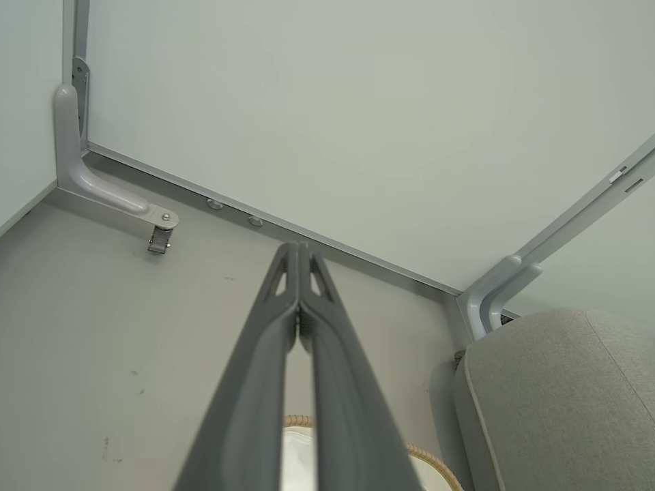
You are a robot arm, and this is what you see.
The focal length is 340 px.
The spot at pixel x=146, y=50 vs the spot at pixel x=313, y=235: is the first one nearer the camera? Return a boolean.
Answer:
True
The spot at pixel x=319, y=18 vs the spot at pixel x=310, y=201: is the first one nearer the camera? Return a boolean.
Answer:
True
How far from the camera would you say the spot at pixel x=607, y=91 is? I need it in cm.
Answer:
55.1 cm, roughly.
